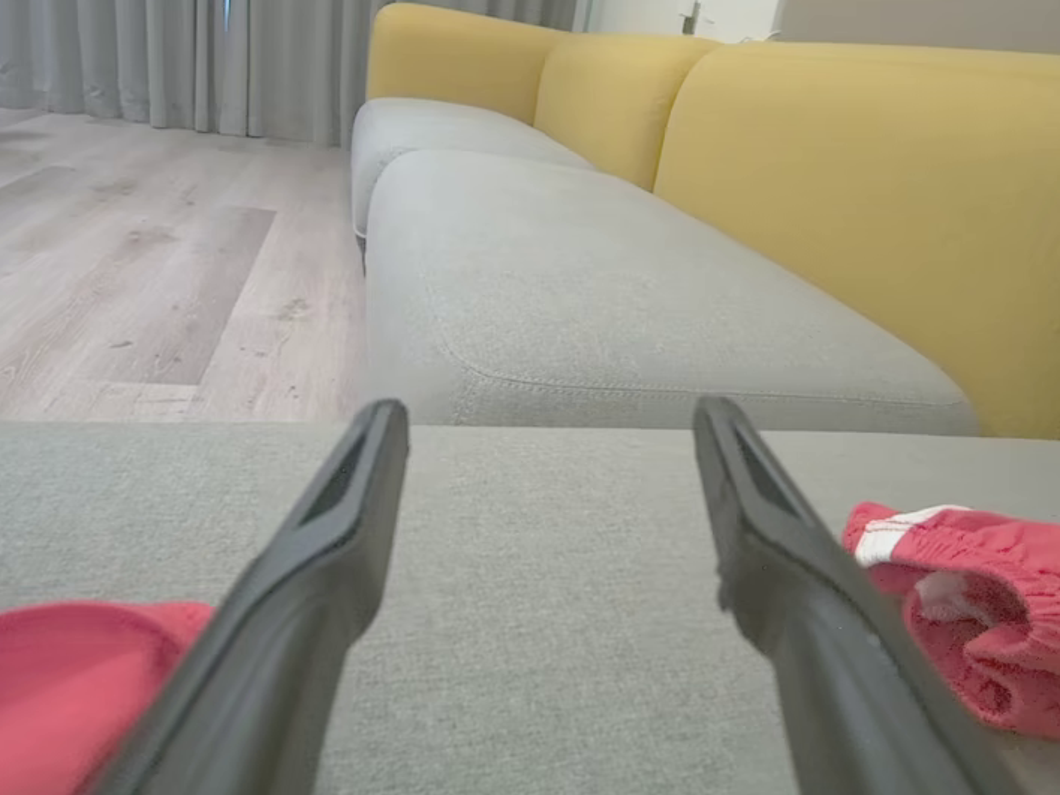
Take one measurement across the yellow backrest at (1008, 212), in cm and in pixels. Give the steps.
True span: about 40.8 cm
Endpoints: (980, 415), (1031, 56)
Apparent span = sqrt((1031 - 980)^2 + (415 - 56)^2) = 363 px
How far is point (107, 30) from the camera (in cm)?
297.3
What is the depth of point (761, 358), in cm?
66.5
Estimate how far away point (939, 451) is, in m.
0.487
